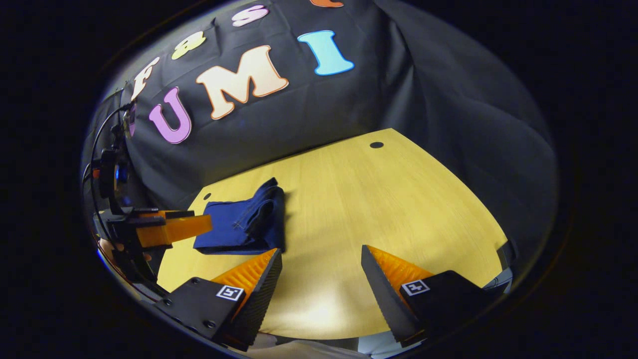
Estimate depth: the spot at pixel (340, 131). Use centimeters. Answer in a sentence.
Along the camera's viewing axis, the spot at pixel (340, 131) is 68.7 centimetres out.
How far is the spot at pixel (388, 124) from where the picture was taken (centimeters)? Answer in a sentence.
The camera sees the spot at pixel (388, 124) at a depth of 69.2 centimetres.
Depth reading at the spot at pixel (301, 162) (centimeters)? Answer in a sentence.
The depth of the spot at pixel (301, 162) is 66.7 centimetres.
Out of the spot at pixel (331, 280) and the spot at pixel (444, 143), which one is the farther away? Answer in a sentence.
From the camera's viewpoint, the farther of the spot at pixel (331, 280) and the spot at pixel (444, 143) is the spot at pixel (444, 143).
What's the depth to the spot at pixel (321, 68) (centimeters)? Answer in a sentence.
The depth at the spot at pixel (321, 68) is 48.4 centimetres.
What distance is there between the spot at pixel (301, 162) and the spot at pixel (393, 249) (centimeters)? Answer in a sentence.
The distance from the spot at pixel (301, 162) to the spot at pixel (393, 249) is 51.6 centimetres.
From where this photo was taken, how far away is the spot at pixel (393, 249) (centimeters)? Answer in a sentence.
The distance between the lens and the spot at pixel (393, 249) is 26.6 centimetres.
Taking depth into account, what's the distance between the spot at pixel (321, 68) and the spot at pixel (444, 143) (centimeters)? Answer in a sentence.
The distance separating the spot at pixel (321, 68) and the spot at pixel (444, 143) is roughly 75.4 centimetres.
